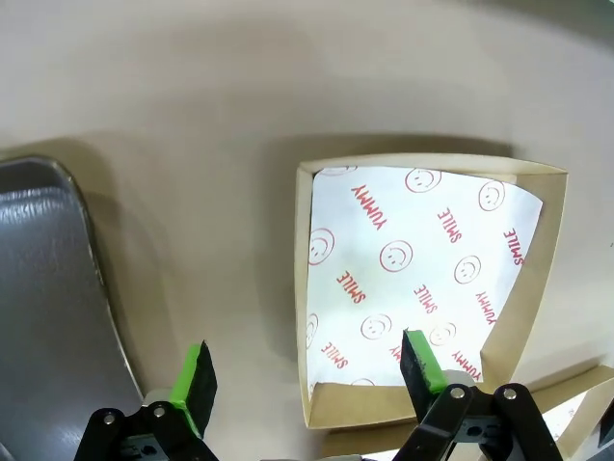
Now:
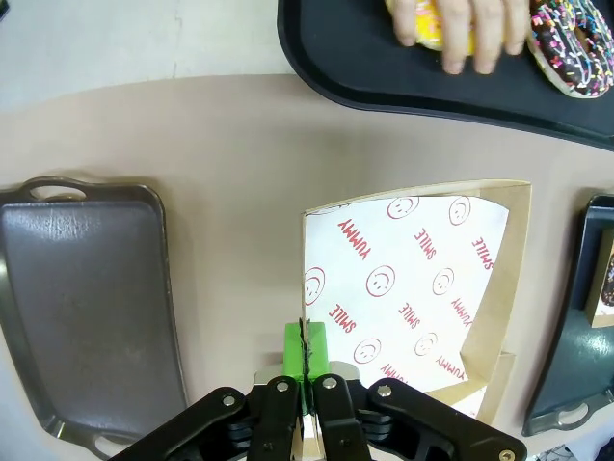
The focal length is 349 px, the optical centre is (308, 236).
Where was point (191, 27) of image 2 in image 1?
out of view
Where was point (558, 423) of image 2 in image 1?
out of view
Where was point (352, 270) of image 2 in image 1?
moved
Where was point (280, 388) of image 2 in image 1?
on the gripper
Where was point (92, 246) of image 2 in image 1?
out of view
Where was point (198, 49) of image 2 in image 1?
out of view
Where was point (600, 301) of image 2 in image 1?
out of view
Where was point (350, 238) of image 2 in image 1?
moved
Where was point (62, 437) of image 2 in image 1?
out of view
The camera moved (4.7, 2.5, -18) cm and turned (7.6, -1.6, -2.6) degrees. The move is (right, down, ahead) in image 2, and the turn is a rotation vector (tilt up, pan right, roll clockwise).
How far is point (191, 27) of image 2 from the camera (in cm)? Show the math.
In image 1: out of view, so can't triangulate
Depth by eye ~ 29.6 cm
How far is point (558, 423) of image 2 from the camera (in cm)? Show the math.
In image 1: out of view, so can't triangulate
Depth by eye ~ 42.5 cm
